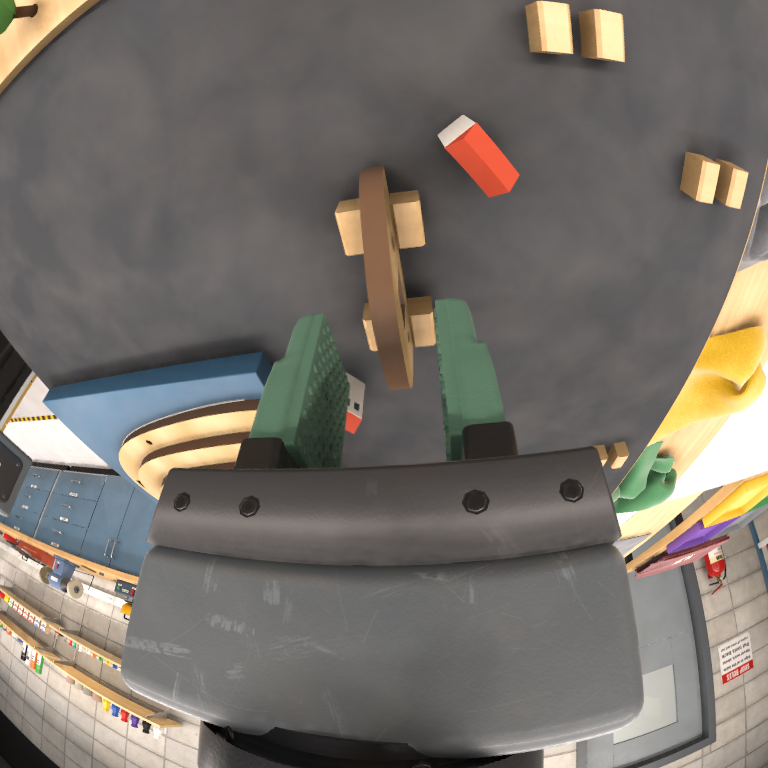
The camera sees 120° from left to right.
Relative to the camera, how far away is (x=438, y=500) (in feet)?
0.204

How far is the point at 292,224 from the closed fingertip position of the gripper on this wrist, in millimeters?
77

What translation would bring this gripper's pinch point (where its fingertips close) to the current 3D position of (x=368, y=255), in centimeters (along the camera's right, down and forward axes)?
(-0.7, -3.1, -0.9)

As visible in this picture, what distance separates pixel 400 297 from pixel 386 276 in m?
0.043

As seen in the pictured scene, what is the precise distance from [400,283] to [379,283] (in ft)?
0.127

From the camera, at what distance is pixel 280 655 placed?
4.6 centimetres

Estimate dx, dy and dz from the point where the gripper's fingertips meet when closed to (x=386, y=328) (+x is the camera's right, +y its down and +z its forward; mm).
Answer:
(0, -6, -3)

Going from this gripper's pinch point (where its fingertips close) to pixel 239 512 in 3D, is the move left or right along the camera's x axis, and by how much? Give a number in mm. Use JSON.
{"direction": "left", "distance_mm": 30}

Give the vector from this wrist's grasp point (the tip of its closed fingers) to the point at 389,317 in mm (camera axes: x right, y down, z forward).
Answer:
(1, -10, -6)

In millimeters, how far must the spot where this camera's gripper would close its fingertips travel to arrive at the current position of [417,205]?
58

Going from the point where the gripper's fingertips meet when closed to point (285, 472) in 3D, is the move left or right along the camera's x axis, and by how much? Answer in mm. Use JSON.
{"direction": "left", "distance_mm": 21}

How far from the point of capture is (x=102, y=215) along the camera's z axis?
140 millimetres

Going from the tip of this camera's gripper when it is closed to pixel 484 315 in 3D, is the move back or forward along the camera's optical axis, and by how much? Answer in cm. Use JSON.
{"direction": "forward", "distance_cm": 5.7}

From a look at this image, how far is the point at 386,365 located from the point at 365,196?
64mm

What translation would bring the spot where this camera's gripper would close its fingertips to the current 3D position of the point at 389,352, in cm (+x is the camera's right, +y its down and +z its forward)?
(0.1, 0.1, 0.4)

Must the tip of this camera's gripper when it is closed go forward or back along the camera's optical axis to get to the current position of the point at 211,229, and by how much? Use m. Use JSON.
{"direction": "forward", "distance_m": 0.022}

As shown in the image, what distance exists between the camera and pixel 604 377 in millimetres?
218

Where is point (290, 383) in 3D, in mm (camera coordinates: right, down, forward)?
(-25, 0, 97)

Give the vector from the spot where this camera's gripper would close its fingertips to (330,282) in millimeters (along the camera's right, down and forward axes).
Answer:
(-28, -37, 46)

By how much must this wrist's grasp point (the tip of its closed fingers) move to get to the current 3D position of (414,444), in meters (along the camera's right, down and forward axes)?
(0.022, 0.060, 0.150)
